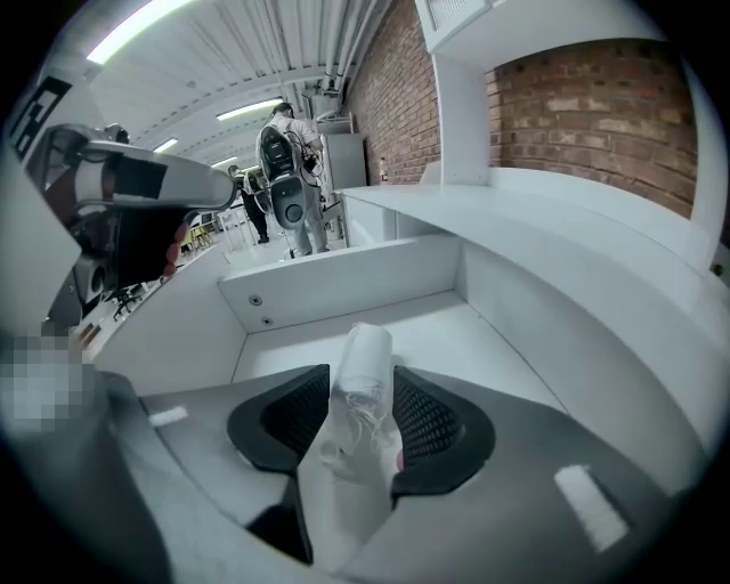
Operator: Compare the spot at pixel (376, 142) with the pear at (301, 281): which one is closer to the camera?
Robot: not in the image
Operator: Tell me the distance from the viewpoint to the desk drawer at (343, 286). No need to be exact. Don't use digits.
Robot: nineteen centimetres
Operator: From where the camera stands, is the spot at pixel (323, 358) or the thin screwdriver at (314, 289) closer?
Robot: not in the image
